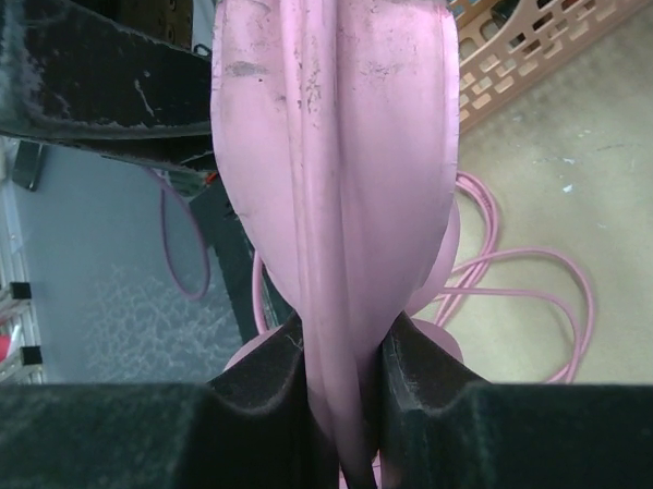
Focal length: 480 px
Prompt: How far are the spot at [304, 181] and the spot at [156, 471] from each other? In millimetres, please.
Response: 59 mm

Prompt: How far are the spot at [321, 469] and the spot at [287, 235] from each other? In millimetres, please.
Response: 45 mm

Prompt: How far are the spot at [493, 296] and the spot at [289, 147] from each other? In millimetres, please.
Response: 329 mm

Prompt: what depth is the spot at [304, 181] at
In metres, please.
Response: 0.084 m

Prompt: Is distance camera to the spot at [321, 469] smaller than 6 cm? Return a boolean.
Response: false

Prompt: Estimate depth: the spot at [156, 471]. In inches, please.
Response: 1.2 in

